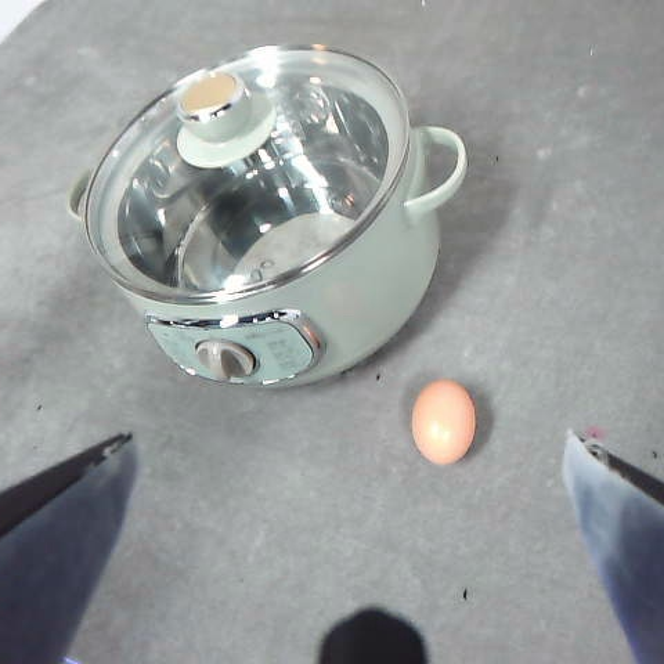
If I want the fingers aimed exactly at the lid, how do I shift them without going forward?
8.3 centimetres to the left, then 1.5 centimetres up.
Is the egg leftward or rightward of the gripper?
Right.
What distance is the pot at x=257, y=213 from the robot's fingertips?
44.6 centimetres.
